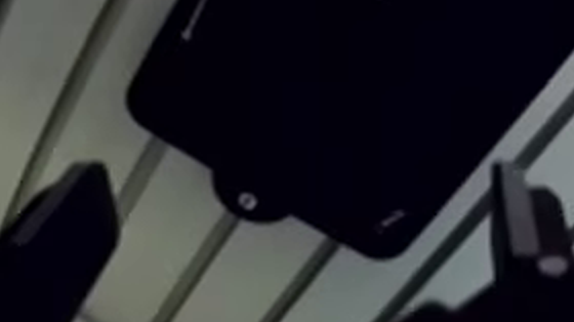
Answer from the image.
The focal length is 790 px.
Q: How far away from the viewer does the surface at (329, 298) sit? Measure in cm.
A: Estimated at 41.6 cm.
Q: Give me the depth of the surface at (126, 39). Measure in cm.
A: Its depth is about 35.5 cm.
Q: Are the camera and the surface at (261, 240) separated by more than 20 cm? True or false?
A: True.
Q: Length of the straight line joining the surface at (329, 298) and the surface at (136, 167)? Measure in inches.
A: Just about 4.8 in.
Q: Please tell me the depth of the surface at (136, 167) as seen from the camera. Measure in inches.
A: Its depth is about 15.4 in.
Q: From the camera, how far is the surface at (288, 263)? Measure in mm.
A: Roughly 406 mm from the viewpoint.
